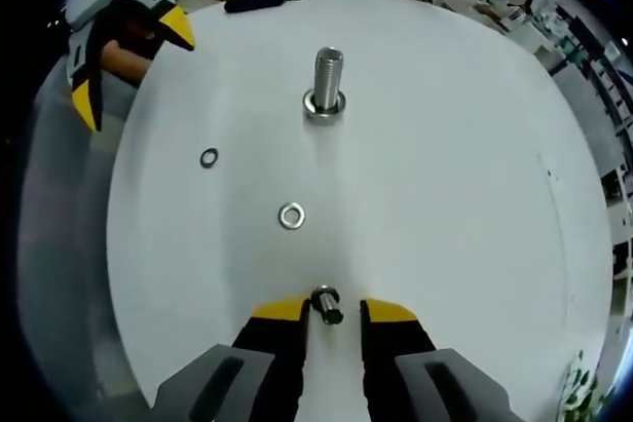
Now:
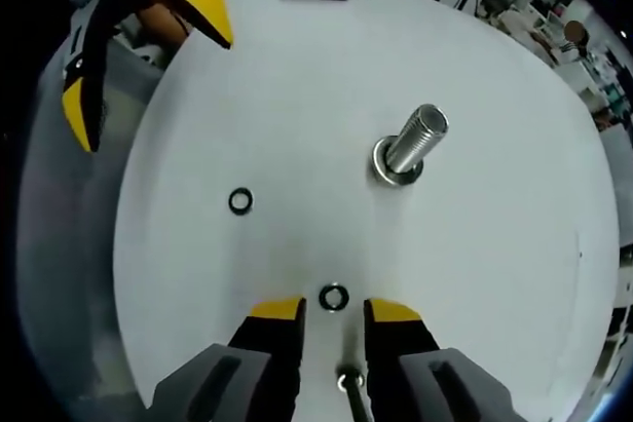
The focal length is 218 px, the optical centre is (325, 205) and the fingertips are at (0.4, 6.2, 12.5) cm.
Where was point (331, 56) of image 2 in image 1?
[270, 48]
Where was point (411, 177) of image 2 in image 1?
[337, 108]
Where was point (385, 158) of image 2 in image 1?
[314, 101]
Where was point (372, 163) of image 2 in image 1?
[305, 107]
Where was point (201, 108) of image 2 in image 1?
[174, 105]
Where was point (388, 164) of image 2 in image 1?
[318, 105]
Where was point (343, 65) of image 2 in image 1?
[280, 51]
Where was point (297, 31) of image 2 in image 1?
[242, 35]
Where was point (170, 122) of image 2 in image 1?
[149, 122]
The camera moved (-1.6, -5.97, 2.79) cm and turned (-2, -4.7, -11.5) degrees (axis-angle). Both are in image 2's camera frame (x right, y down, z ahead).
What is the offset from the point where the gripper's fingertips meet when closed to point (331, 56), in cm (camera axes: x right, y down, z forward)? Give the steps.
Same point in image 1: (270, 48)
Lens distortion: too large to triangulate
Estimated depth ≈ 17.3 cm
Right of the camera ≈ 0.6 cm
Down from the camera ≈ -14.2 cm
From the fingertips = (right, down, depth) − fingertips = (0.6, -14.2, 17.3) − (0.4, 6.2, 12.5) = (0.2, -20.4, 4.8) cm
Between the fingers? no
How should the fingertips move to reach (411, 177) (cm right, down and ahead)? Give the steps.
Same point in image 1: (337, 108)
Lens distortion: too large to triangulate
Estimated depth ≈ 13.1 cm
Right of the camera ≈ 5.5 cm
Down from the camera ≈ -1.8 cm
From the fingertips = (right, down, depth) − fingertips = (5.5, -1.8, 13.1) − (0.4, 6.2, 12.5) = (5.1, -8.0, 0.6) cm
Between the fingers? no
